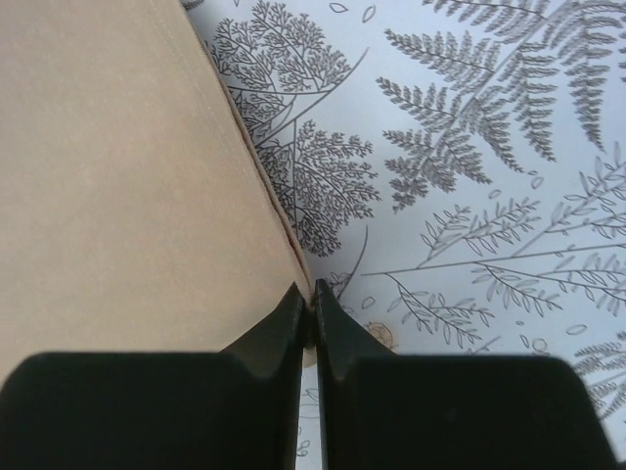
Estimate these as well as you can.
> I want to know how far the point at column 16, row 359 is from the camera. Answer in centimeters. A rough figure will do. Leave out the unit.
20
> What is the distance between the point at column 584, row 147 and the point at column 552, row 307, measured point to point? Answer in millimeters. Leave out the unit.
68
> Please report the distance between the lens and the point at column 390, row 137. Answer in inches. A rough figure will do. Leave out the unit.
6
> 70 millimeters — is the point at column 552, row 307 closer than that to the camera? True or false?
false
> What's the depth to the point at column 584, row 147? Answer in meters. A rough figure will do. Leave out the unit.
0.15
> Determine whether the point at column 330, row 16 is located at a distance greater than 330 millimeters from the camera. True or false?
false
